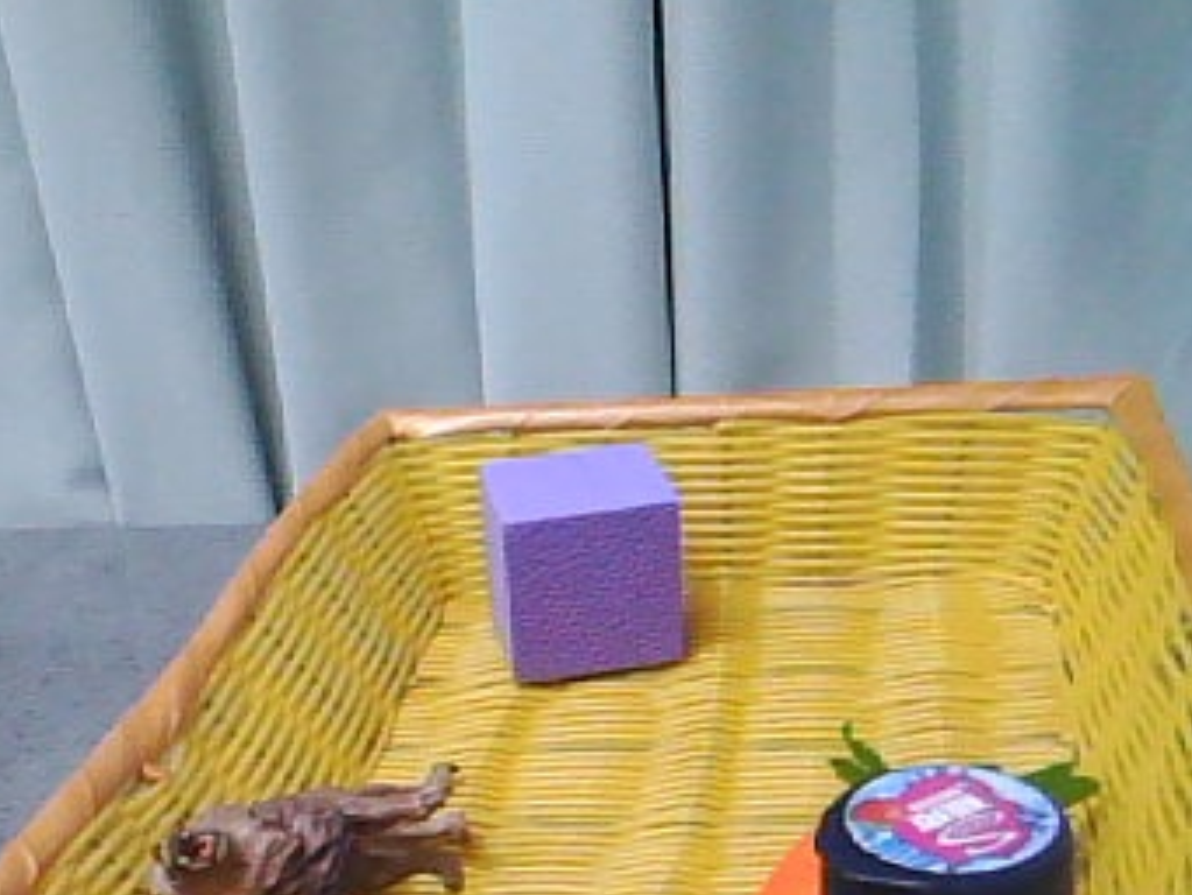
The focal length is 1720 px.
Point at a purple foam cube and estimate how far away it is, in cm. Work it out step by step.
Location: (582, 526)
Edges: (576, 451), (598, 674)
Apparent size = √((598 − 576)² + (674 − 451)²) = 224 px
Physical size ≈ 7.8 cm
Depth = focal length × physical size / apparent size = 1720 × 7.8 / 224 = 59.9 cm
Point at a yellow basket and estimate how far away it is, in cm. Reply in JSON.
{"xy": [977, 571], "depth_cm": 62.1}
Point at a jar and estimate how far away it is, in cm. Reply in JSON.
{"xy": [945, 858], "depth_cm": 32.8}
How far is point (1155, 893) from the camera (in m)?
0.407
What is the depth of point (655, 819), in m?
0.513
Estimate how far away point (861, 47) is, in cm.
68.9
